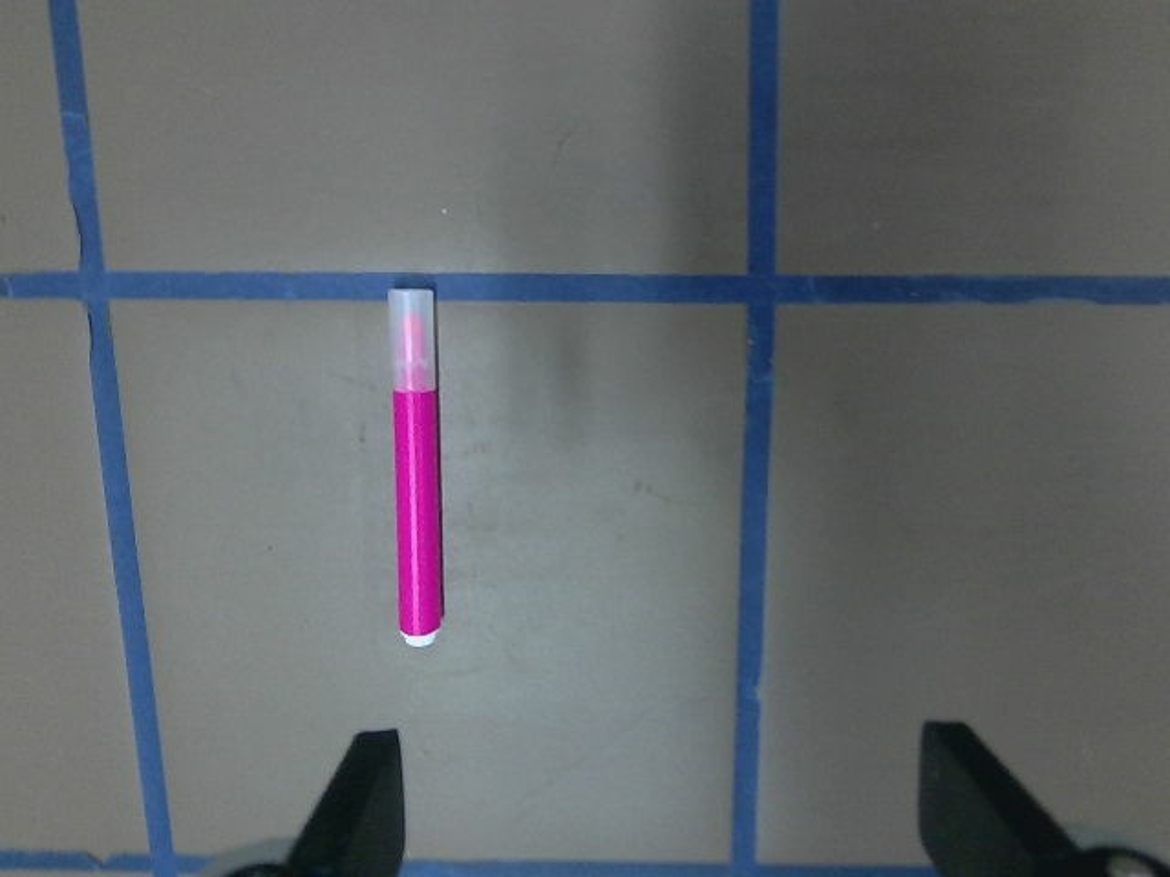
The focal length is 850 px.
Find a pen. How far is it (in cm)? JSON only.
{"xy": [412, 306], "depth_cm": 29.7}
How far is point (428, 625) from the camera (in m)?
0.32
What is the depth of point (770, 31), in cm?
28.4
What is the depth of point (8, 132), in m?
0.29
